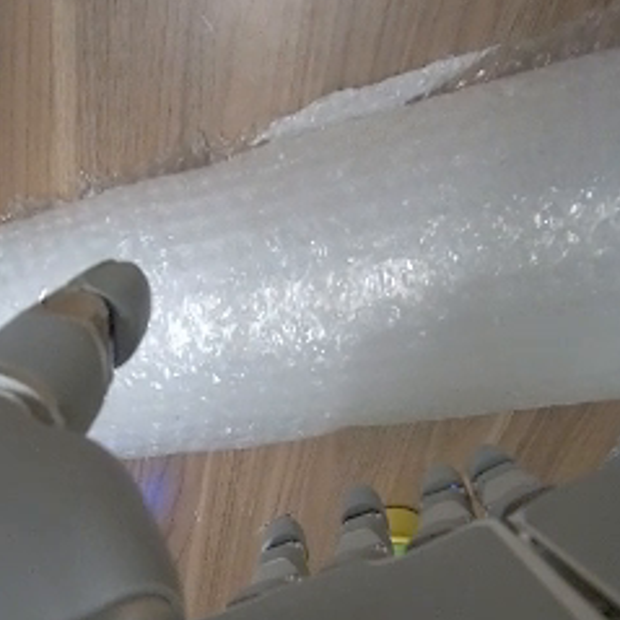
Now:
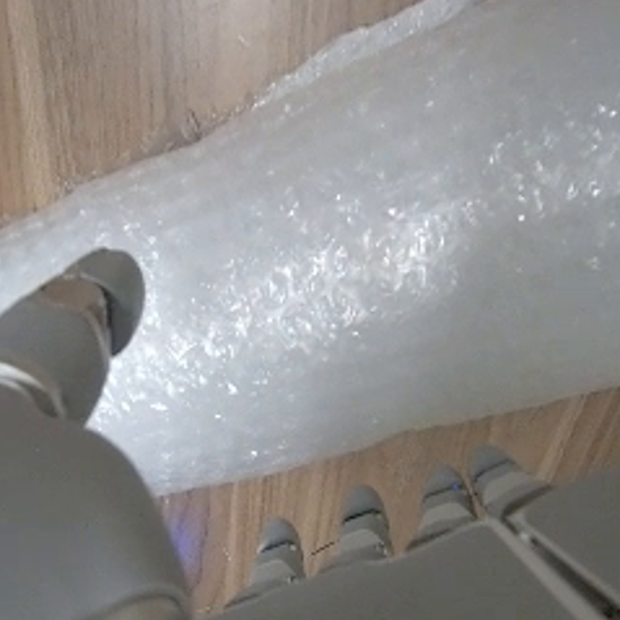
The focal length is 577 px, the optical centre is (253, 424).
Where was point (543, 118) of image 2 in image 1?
[468, 207]
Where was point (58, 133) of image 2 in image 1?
[85, 133]
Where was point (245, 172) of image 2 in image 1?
[242, 208]
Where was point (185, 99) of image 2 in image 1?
[198, 122]
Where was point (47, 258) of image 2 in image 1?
[74, 252]
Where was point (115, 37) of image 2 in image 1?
[143, 61]
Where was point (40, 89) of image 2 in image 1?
[73, 94]
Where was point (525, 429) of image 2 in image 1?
[461, 434]
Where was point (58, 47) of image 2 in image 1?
[93, 62]
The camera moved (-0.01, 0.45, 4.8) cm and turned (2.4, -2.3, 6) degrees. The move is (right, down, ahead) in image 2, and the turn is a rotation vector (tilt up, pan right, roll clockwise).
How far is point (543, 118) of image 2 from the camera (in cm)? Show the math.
In image 1: (468, 207)
Lens distortion: small, but non-square pixels can throw off triangulation
Depth ≈ 14.4 cm
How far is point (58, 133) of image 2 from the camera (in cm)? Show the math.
In image 1: (85, 133)
Lens distortion: small, but non-square pixels can throw off triangulation
Depth ≈ 26.5 cm
